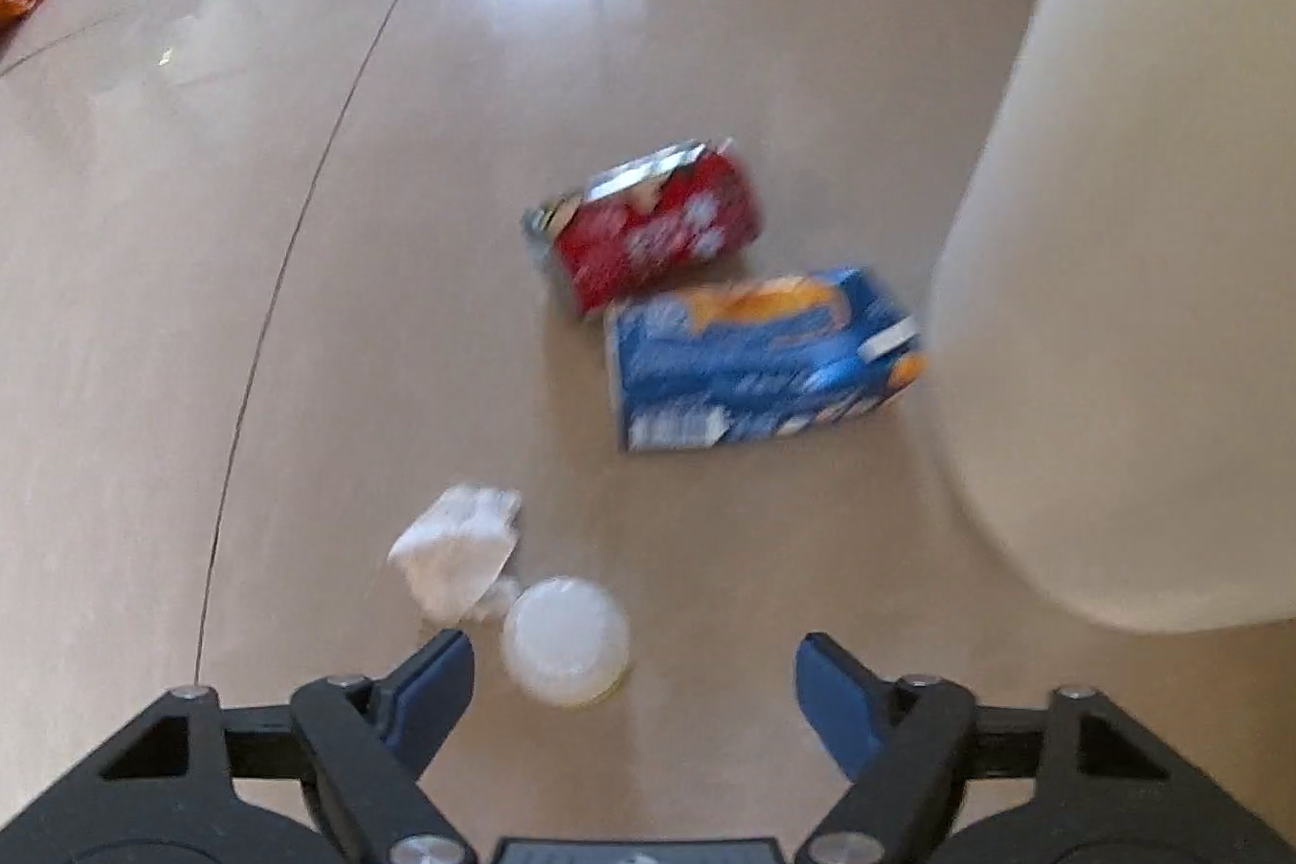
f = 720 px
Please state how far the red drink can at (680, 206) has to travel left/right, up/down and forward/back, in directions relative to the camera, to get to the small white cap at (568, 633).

39 mm left / 154 mm down / 12 mm back

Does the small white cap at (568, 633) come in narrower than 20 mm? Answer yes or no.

no

